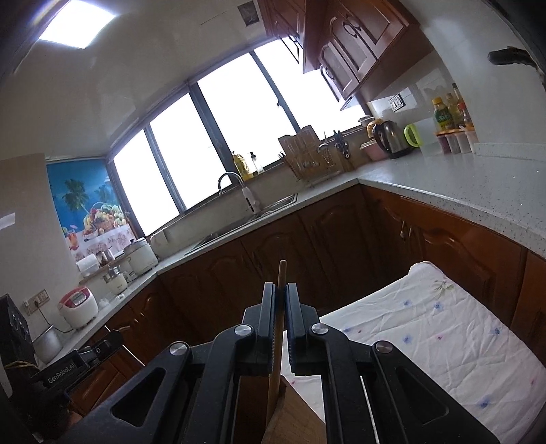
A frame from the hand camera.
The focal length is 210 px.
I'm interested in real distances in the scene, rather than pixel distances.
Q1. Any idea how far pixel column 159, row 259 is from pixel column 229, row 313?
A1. About 100.5cm.

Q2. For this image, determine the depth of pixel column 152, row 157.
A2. About 180.0cm.

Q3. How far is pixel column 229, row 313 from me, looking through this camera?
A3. About 133.1cm.

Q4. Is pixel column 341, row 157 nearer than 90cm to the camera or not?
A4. No.

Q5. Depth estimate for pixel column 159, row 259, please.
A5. About 182.1cm.

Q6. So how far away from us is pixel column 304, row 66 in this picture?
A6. About 121.4cm.

